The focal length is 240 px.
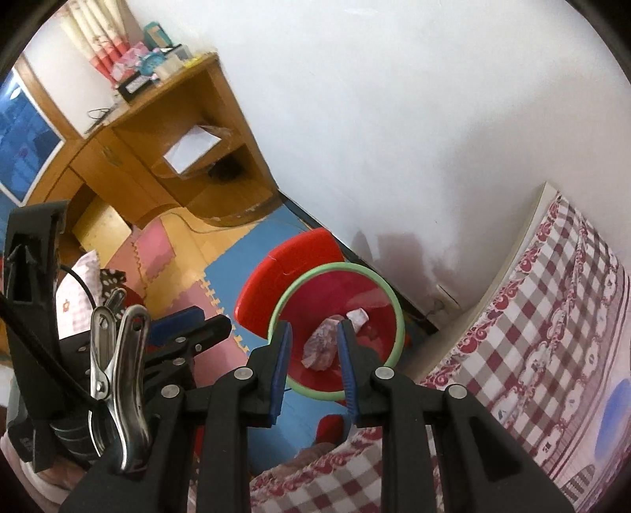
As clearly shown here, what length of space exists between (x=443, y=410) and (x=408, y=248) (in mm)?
505

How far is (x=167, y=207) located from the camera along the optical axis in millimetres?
1375

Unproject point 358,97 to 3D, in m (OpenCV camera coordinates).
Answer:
(0.064, -0.254, 0.302)

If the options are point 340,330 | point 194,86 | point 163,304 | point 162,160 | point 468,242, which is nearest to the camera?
point 340,330

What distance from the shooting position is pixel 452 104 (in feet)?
0.644

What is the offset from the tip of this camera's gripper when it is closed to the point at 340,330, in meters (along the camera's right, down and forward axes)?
(0.011, -0.005, -0.015)

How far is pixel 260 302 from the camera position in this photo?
0.508 m

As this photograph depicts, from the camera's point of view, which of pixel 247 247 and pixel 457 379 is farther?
pixel 247 247

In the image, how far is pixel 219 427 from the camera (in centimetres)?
5.3

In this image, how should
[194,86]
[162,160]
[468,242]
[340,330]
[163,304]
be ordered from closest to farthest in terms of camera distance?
1. [340,330]
2. [468,242]
3. [194,86]
4. [162,160]
5. [163,304]

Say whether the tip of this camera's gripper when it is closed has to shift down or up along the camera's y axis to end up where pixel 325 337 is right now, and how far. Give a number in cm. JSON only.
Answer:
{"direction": "down", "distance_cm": 12.9}

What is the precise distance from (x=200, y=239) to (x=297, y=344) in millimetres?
965

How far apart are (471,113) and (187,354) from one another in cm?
32.9

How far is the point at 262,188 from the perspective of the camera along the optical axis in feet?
3.641

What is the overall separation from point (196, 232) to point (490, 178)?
53.52 inches

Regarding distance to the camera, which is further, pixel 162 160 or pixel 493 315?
pixel 162 160

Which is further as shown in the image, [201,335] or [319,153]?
[319,153]

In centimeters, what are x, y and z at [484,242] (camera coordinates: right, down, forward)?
(26.1, -3.4, 30.9)

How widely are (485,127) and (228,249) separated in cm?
114.8

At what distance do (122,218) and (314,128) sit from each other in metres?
1.677

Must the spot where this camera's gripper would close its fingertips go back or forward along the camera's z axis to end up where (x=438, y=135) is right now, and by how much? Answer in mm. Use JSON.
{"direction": "forward", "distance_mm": 120}

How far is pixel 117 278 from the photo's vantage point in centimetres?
79.7

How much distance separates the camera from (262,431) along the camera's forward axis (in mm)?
770

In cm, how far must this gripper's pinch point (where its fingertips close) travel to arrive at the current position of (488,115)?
26.5

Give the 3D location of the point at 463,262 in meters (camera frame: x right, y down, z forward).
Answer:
(0.272, -0.005, 0.390)

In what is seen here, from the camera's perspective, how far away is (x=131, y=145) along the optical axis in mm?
745

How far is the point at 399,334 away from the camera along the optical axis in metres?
0.363
